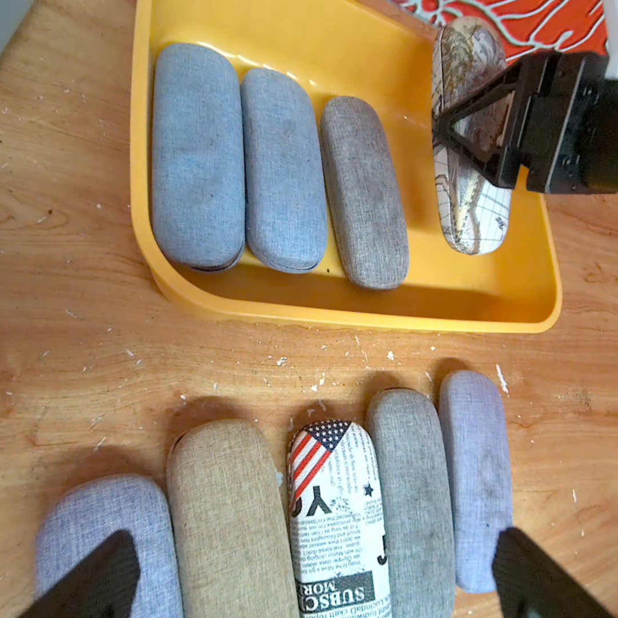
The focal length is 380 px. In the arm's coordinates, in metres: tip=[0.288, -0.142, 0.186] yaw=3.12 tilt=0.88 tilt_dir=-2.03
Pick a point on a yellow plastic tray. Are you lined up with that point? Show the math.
Yellow plastic tray: pixel (346, 51)
Spot straight below the gripper: (198, 503)
Gap right in the image: about 0.091 m
Gap up in the image: about 0.335 m
Image right, in the arm's axes = (cos(yaw), sin(yaw)) = (cos(3.12), sin(3.12)) = (-1.000, 0.022)
Image up, in the arm's axes = (-sin(yaw), cos(yaw)) = (-0.022, -1.000)
Move = gap right * image right + gap up * image up = 0.091 * (-1.000, 0.022) + 0.335 * (-0.022, -1.000) = (-0.098, -0.333) m
Goal = tip + move = (0.288, -0.142) + (-0.098, -0.333) = (0.190, -0.475) m
Distance to move = sqrt((-0.098)^2 + (-0.333)^2) = 0.347 m
Lined up (within 0.02 m)? 0.347 >= 0.02, so no
